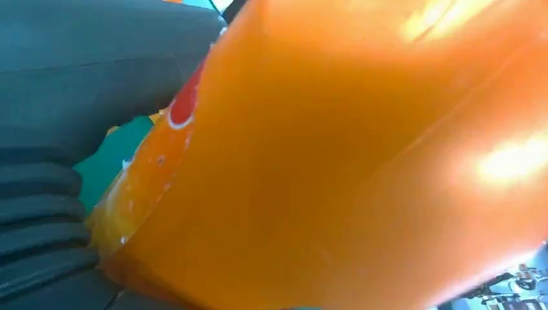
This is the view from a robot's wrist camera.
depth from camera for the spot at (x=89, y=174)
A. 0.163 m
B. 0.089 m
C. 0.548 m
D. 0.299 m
D
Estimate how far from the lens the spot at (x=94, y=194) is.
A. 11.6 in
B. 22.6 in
A
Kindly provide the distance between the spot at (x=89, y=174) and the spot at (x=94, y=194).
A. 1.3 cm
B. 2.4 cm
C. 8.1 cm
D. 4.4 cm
B
